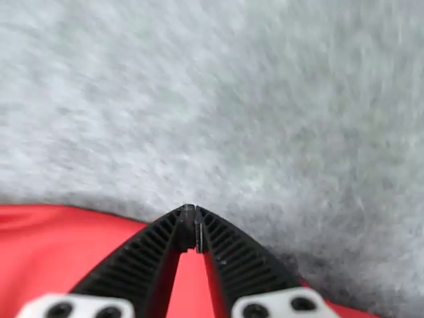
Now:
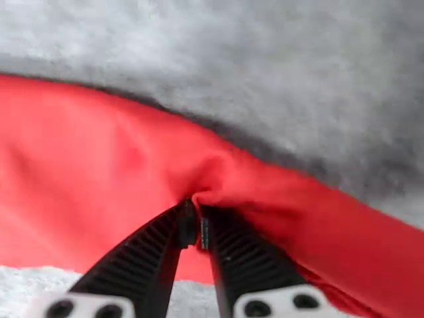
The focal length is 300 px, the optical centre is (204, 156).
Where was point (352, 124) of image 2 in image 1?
[401, 289]
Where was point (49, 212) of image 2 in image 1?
out of view
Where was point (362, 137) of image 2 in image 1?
[405, 298]
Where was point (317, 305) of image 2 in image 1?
on the gripper
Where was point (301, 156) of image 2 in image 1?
[367, 307]
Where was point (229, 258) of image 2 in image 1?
on the gripper
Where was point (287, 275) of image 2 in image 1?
on the gripper
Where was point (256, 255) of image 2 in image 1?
on the gripper
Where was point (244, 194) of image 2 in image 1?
out of view
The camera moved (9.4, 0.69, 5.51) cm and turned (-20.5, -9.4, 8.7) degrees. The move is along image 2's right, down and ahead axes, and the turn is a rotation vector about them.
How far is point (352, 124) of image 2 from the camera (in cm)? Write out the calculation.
Same point in image 1: (401, 289)
Lens distortion: small
Without the rotation = (401, 289) rotated by (20.5, 9.4, -8.7) degrees = (473, 147)
Shift in x = 473 - 352 = 121 px
Pixels from centre = 473 - 204 = 269 px
Depth = (focal length * move right - pixels from centre * move ahead) / shift = (300 * 9.4 - 269 * 5.51) / 121 = (2820 - 1482.19) / 121 = 1337.81 / 121 = 11.1 cm
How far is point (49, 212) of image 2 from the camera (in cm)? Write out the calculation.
Same point in image 1: out of view, so can't triangulate
Depth by eye: about 14.8 cm
